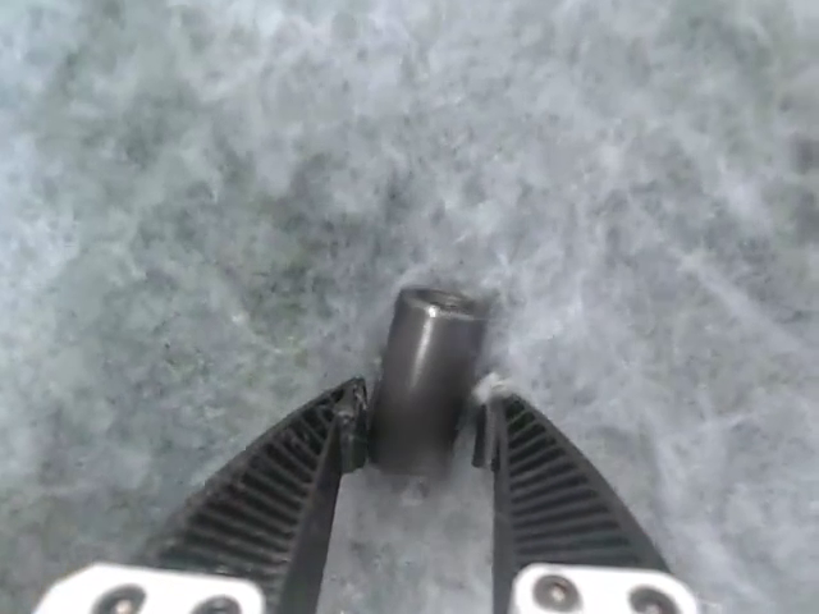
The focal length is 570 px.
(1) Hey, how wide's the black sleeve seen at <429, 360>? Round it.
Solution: Around 2 centimeters
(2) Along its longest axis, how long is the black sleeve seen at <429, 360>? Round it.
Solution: Around 4 centimeters
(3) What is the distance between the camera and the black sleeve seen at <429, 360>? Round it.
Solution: Around 12 centimeters
